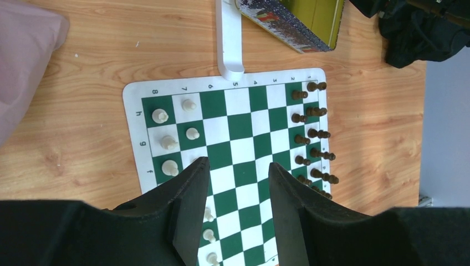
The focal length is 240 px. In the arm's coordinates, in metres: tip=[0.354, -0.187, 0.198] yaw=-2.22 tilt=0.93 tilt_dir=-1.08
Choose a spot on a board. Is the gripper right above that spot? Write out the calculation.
Board: at (238, 124)
Where the gripper would land: (174, 142)
Offset right in the image: about 0.100 m
Offset up in the image: about 0.021 m
Image right, in the arm's axes = (cos(yaw), sin(yaw)) = (cos(-2.22), sin(-2.22)) = (-0.605, -0.797)
Image up, in the arm's axes = (-sin(yaw), cos(yaw)) = (0.797, -0.605)
Move = offset right * image right + offset up * image up = 0.100 * (-0.605, -0.797) + 0.021 * (0.797, -0.605) = (-0.044, -0.092) m
New position = tip + move = (0.354, -0.187) + (-0.044, -0.092) = (0.310, -0.279) m
Length of the move = sqrt((-0.044)^2 + (-0.092)^2) = 0.102 m
Lined up (within 0.02 m)? 0.102 >= 0.02, so no
